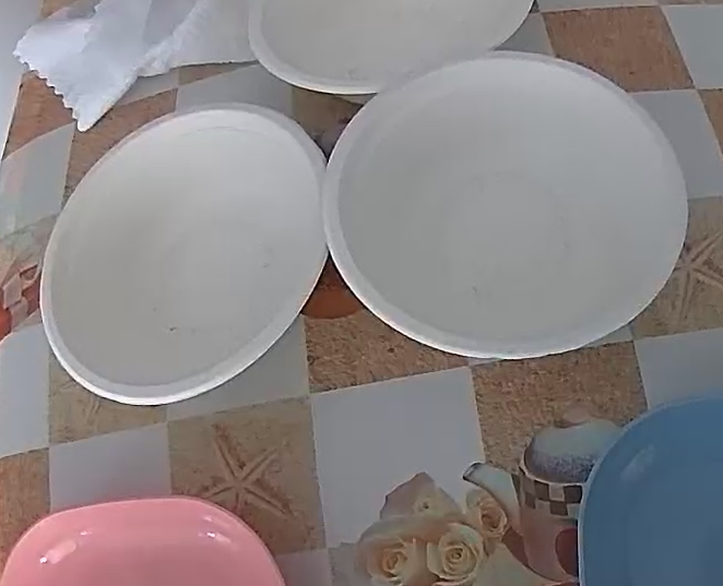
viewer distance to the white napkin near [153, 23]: 351 mm
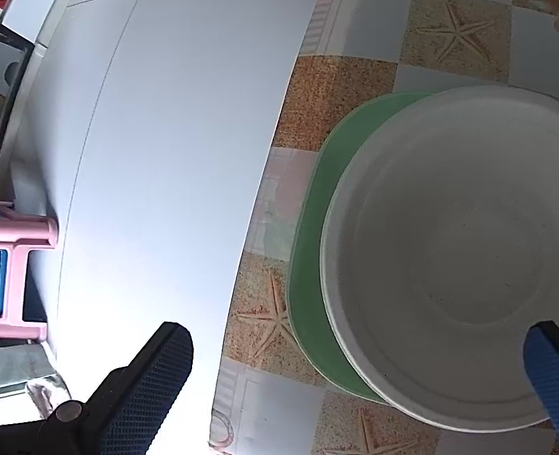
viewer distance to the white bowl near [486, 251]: 161 mm
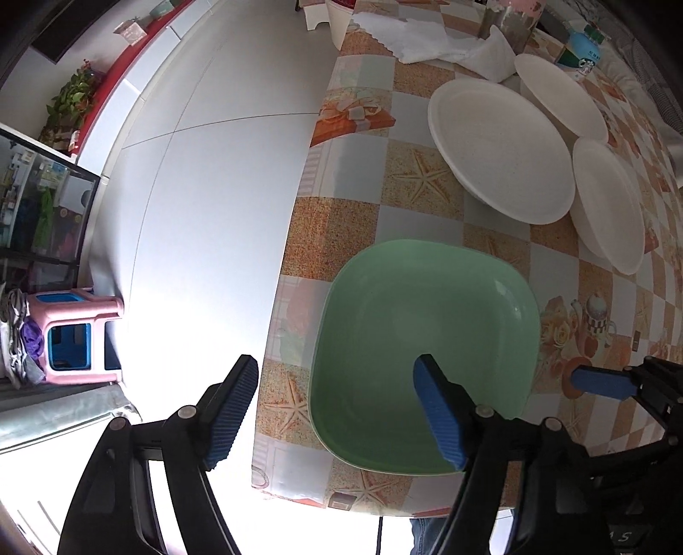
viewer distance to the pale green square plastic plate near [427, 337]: 172 mm
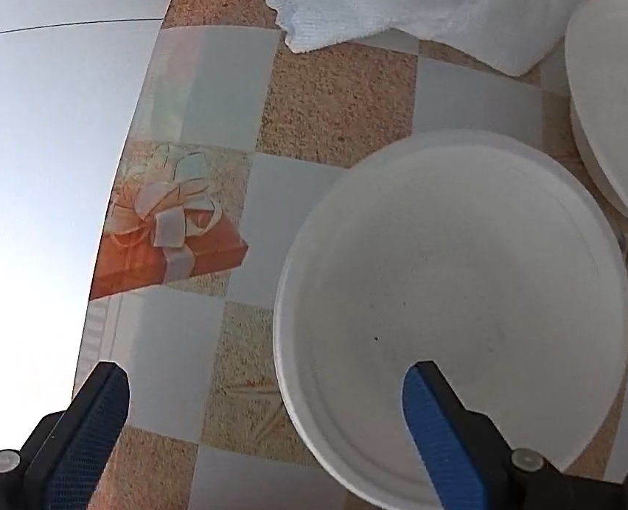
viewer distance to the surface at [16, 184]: 762 mm
